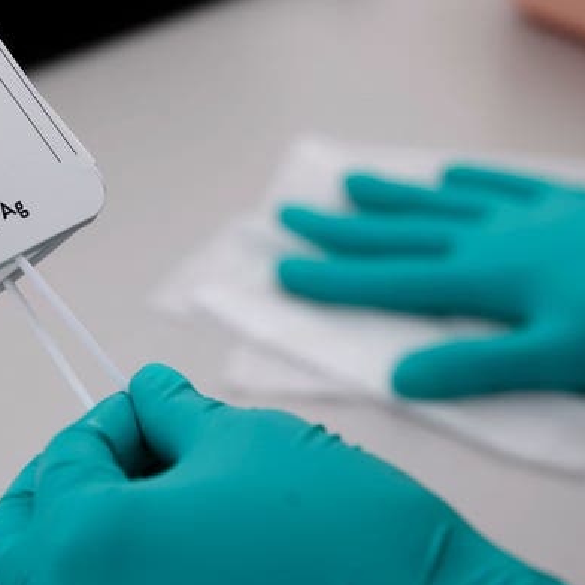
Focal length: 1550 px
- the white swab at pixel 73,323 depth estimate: 436 mm.
